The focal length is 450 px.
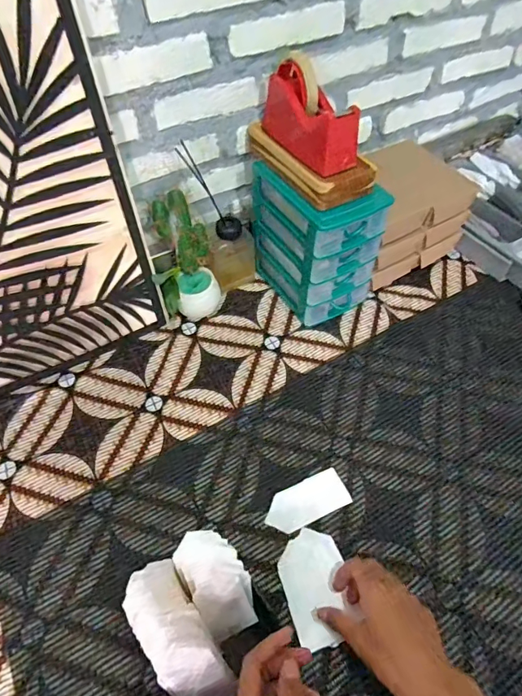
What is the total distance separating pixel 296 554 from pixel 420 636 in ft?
0.543

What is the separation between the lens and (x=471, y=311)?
78.4 centimetres

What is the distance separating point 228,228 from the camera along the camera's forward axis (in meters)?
0.732

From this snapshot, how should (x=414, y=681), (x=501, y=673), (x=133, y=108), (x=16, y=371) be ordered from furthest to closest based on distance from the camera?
(x=16, y=371)
(x=133, y=108)
(x=501, y=673)
(x=414, y=681)

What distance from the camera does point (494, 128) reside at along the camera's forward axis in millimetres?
981

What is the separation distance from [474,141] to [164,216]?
0.745 meters

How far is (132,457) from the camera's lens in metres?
0.628

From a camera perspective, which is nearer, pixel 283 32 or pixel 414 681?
pixel 414 681

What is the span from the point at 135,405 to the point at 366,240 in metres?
0.426

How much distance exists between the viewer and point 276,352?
0.734 m

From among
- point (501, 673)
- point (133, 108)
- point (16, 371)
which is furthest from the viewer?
point (16, 371)

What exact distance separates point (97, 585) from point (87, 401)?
0.258 metres

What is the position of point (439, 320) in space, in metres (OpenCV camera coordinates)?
(0.307, -0.047, 0.775)

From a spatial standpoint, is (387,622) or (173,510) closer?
(387,622)

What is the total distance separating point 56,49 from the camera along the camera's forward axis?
47.5 cm

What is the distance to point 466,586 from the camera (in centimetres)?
52.0

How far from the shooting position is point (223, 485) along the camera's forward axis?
601 mm

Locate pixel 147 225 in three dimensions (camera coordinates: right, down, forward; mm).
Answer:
(-184, -199, 732)

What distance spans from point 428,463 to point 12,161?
2.100 ft

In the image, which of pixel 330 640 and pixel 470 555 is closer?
pixel 330 640

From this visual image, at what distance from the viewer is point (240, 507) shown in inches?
22.90

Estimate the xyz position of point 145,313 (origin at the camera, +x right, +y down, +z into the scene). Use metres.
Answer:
(-0.190, -0.057, 0.744)

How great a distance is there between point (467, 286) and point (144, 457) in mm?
628
